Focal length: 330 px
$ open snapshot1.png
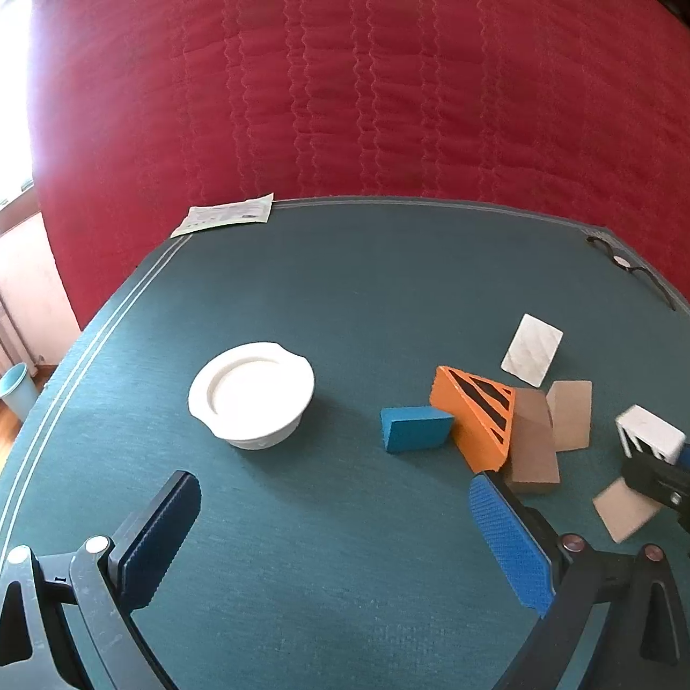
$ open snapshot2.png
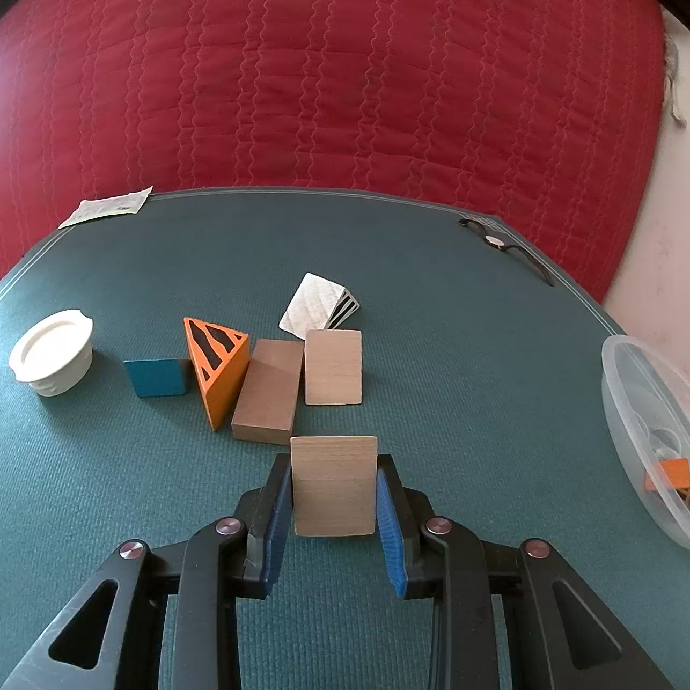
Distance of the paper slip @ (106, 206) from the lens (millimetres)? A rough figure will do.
362
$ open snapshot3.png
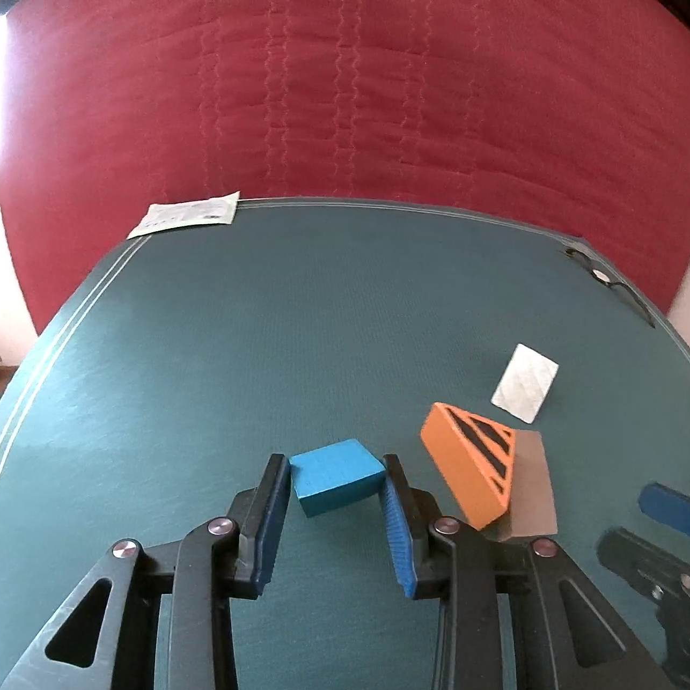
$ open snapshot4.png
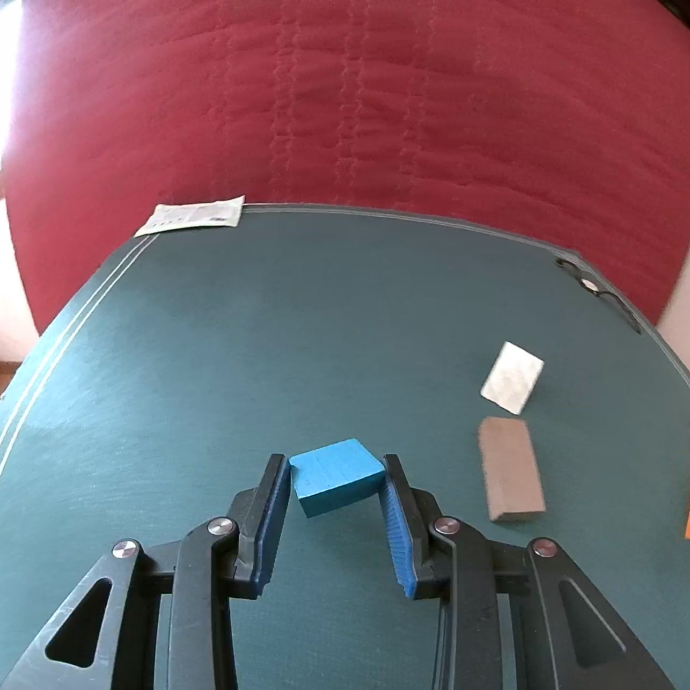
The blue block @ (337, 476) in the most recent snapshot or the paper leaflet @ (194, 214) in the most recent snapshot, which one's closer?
blue block
